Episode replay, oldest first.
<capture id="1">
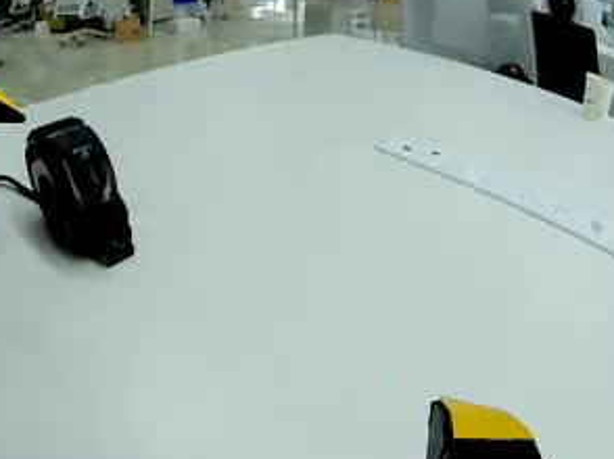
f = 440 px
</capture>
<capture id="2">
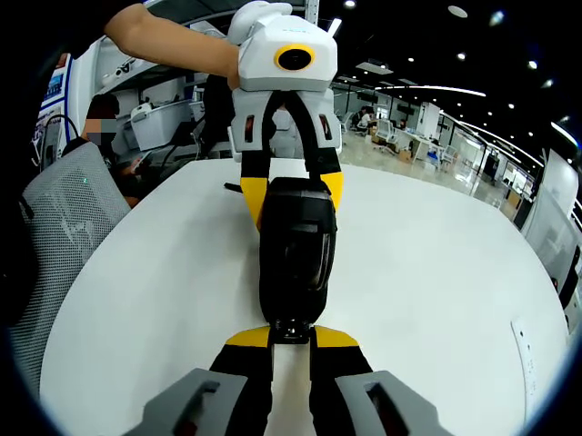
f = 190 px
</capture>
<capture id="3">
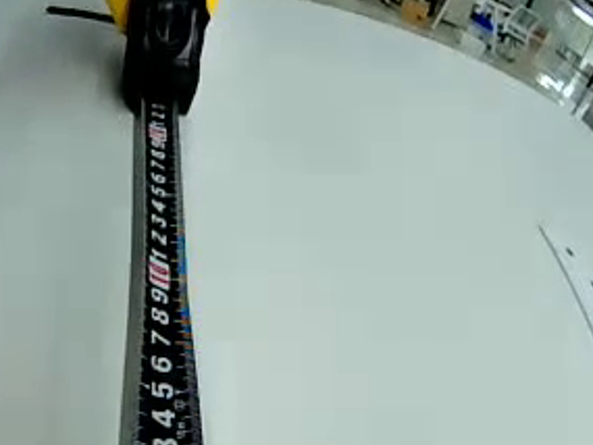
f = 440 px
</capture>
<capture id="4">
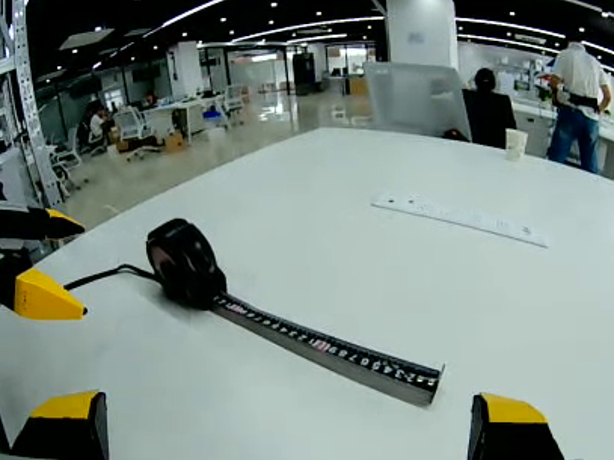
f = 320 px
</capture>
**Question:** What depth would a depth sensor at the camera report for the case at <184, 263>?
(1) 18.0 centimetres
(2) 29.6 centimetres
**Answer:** 2

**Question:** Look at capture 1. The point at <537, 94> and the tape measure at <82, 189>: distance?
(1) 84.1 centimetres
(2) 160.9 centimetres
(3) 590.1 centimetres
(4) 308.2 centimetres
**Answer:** 1

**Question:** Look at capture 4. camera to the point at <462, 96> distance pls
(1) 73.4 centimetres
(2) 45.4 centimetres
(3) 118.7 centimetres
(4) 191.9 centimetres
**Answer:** 3

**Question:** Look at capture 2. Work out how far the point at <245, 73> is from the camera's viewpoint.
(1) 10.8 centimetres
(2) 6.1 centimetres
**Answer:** 1

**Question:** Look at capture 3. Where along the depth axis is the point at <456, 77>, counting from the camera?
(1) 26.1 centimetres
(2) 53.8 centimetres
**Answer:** 2

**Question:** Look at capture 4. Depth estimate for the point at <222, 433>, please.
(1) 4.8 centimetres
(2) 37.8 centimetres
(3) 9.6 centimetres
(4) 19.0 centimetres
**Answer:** 4

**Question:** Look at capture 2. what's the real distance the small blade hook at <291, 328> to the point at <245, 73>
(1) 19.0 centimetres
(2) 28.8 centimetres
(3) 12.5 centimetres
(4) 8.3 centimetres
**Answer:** 1

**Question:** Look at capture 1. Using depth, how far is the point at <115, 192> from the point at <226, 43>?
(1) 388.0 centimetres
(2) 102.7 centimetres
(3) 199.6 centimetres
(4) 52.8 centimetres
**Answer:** 1

